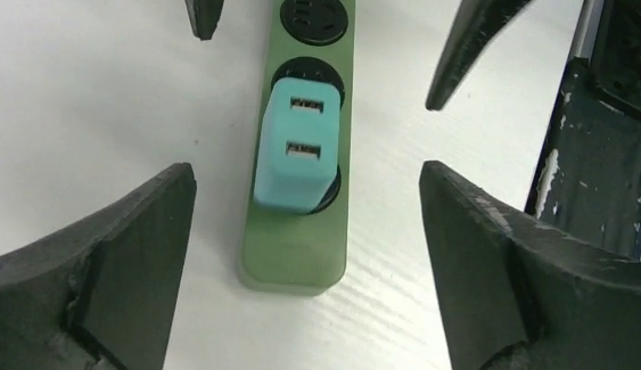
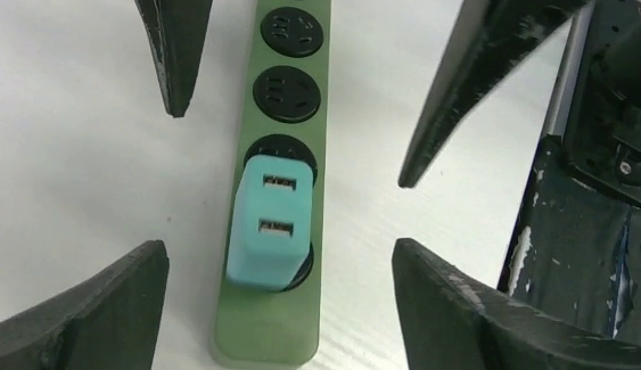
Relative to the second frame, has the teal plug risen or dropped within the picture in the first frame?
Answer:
risen
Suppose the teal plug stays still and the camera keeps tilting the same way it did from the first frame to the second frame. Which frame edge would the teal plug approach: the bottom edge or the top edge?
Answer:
the bottom edge
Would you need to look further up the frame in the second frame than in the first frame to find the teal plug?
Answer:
no
